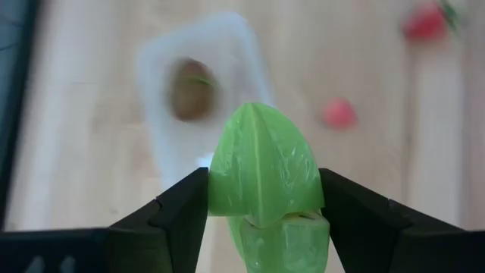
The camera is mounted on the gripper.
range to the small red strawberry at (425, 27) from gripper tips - 25.5 cm
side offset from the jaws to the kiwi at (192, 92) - Left 6.2 cm
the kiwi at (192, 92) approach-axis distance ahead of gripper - 15.0 cm
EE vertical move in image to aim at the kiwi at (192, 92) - Up
